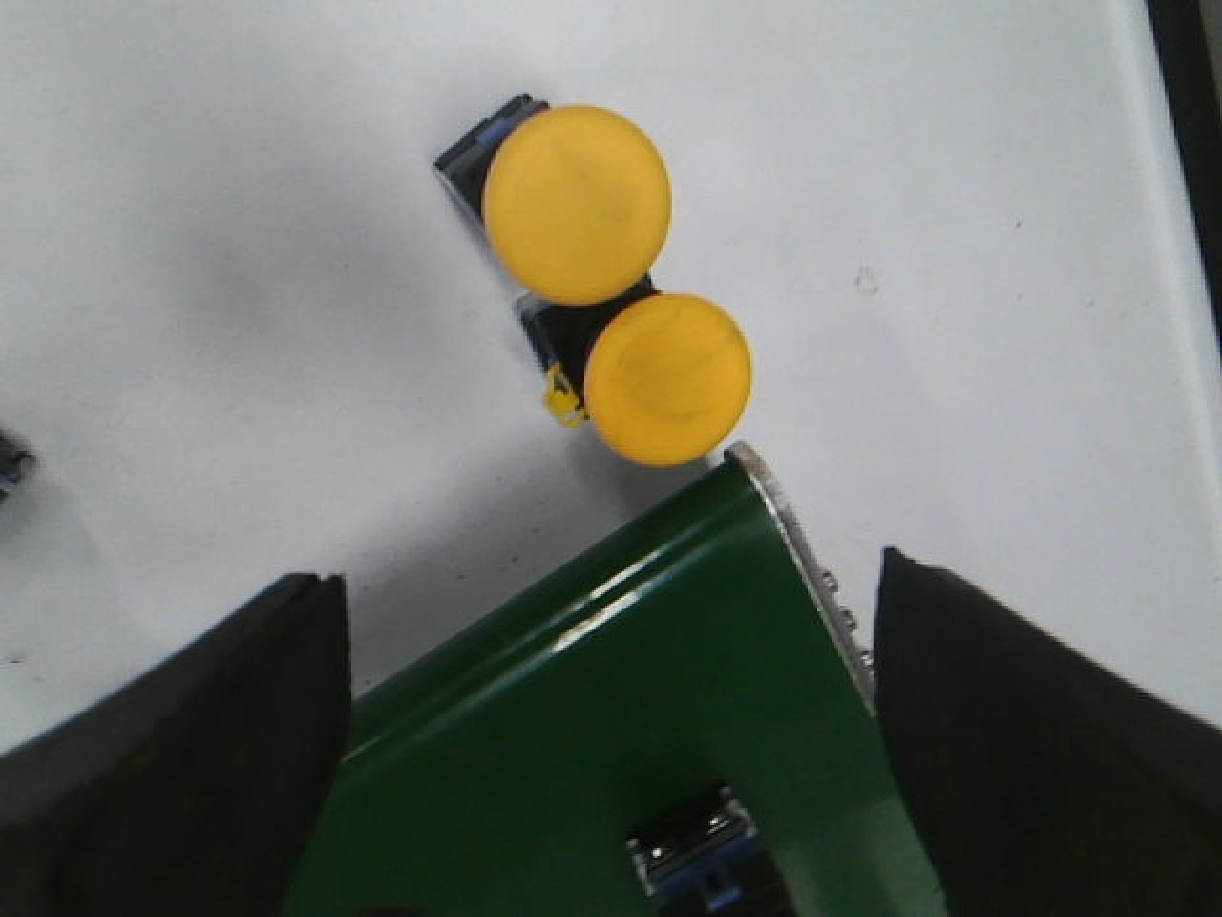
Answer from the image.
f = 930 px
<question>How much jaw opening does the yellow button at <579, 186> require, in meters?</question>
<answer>0.038</answer>
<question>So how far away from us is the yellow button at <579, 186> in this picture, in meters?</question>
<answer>0.184</answer>
